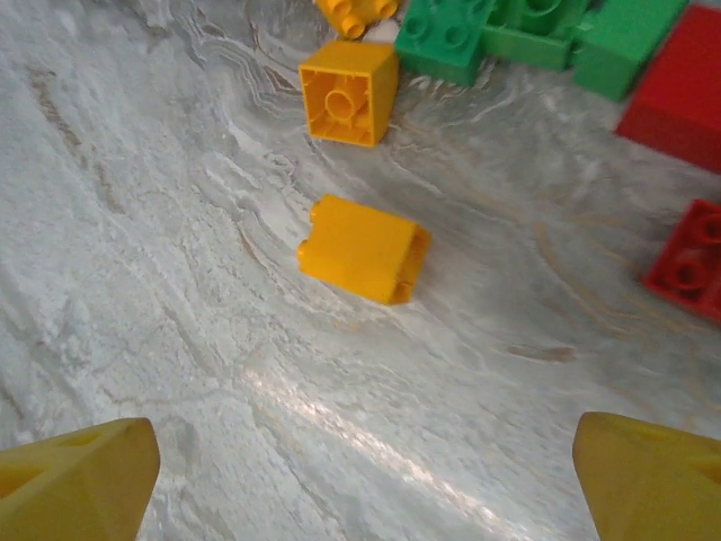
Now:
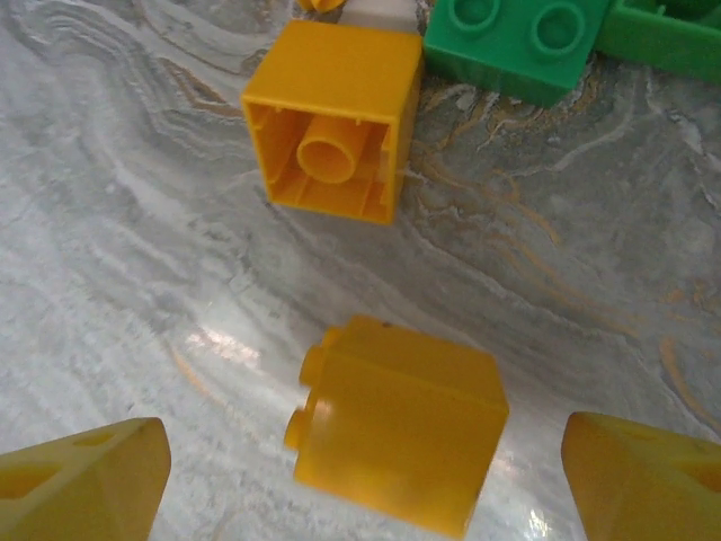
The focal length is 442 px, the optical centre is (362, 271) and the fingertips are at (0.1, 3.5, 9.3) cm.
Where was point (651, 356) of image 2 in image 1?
[529, 235]
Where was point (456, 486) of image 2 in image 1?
[382, 267]
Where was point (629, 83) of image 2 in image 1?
[514, 74]
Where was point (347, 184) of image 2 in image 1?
[353, 126]
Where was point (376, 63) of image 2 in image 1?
[368, 55]
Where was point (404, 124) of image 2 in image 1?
[384, 88]
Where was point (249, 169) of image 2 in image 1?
[302, 124]
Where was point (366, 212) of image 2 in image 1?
[361, 140]
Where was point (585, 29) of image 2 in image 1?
[469, 35]
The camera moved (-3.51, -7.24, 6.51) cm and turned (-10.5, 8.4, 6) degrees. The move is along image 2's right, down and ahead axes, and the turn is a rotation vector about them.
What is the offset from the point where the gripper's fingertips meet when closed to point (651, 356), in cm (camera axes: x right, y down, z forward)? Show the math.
In image 1: (529, 235)
Lens distortion: small
Without the rotation = (529, 235) rotated by (10.5, -8.4, -6) degrees = (454, 141)
Parallax in y = 141 - 356 = -215 px
Pixels from centre = 141 - 271 = -130 px
Depth = (focal length × move down - pixels from centre × move ahead) / parallax = (442 × (-7.24) - (-130) × 6.51) / (-215) = (-3200.08 - (-846.3)) / (-215) = -2353.78 / (-215) = 10.9 cm
Right of the camera = (x - centre x) × depth / focal length = (651 - 362) × 10.9 / 442 = 7.1 cm
Down from the camera = (y - centre y) × depth / focal length = (356 - 271) × 10.9 / 442 = 2.1 cm
Offset = (right, down, depth) - fingertips = (7.1, 2.1, 10.9) - (0.1, 3.5, 9.3) = (7.0, -1.4, 1.6) cm
Between the fingers? no
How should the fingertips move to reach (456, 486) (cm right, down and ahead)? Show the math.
In image 1: (382, 267)
Lens distortion: small
Without the rotation = (382, 267) rotated by (10.5, -8.4, -6) degrees = (312, 186)
Parallax in y = 186 - 486 = -300 px
Pixels from centre = 186 - 271 = -85 px
Depth = (focal length × move down - pixels from centre × move ahead) / parallax = (442 × (-7.24) - (-85) × 6.51) / (-300) = (-3200.08 - (-553.35)) / (-300) = -2646.73 / (-300) = 8.8 cm
Right of the camera = (x - centre x) × depth / focal length = (456 - 362) × 8.8 / 442 = 1.9 cm
Down from the camera = (y - centre y) × depth / focal length = (486 - 271) × 8.8 / 442 = 4.3 cm
Offset = (right, down, depth) - fingertips = (1.9, 4.3, 8.8) - (0.1, 3.5, 9.3) = (1.8, 0.8, -0.5) cm
Between the fingers? yes
